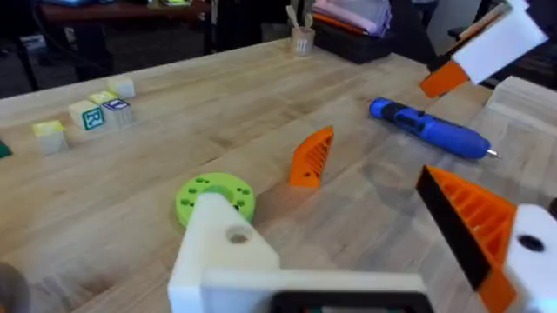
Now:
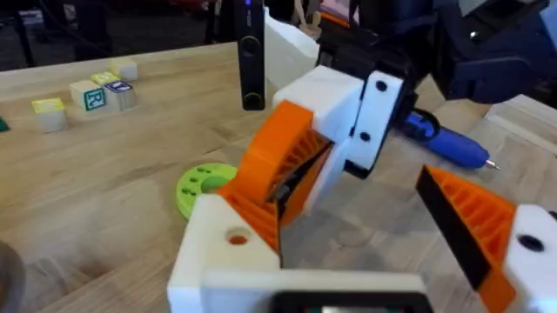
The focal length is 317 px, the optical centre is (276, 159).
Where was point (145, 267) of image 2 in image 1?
[147, 280]
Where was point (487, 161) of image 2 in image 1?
[489, 150]
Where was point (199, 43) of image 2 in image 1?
[198, 54]
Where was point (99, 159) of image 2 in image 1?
[99, 177]
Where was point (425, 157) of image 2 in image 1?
[425, 152]
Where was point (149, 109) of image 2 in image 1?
[146, 123]
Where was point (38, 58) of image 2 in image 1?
[42, 81]
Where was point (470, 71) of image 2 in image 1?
moved
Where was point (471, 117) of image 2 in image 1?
[470, 107]
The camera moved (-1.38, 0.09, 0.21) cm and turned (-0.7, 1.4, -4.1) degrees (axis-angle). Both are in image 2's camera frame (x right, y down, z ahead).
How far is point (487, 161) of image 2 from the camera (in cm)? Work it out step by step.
Same point in image 1: (489, 150)
Lens distortion: small
Without the rotation = (489, 150) rotated by (0.7, -1.4, 4.1) degrees = (478, 161)
Shift in x = 478 - 487 = -9 px, too small to triangulate
Depth by eye ~ 54.1 cm
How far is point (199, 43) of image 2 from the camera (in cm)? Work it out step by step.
Same point in image 1: (198, 54)
Lens distortion: small
Without the rotation = (198, 54) rotated by (0.7, -1.4, 4.1) degrees = (197, 43)
Shift in x = 197 - 199 = -2 px, too small to triangulate
Depth by eye ~ 275.2 cm
